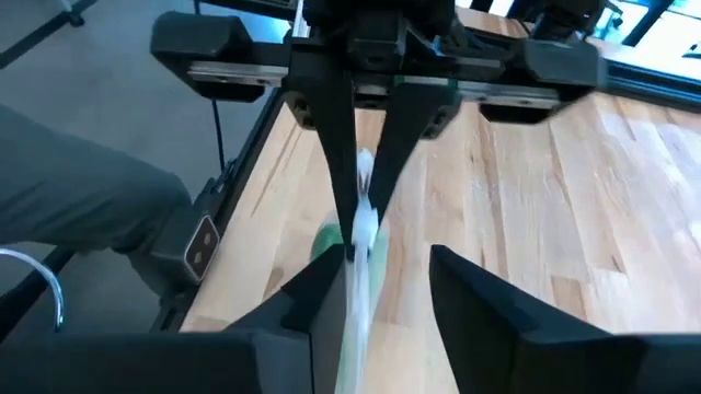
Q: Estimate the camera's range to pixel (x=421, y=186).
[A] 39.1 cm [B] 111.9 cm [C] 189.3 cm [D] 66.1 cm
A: A
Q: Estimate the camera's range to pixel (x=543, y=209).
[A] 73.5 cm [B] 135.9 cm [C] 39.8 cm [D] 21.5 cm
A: C
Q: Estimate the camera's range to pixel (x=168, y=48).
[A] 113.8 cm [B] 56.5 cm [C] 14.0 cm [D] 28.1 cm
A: C
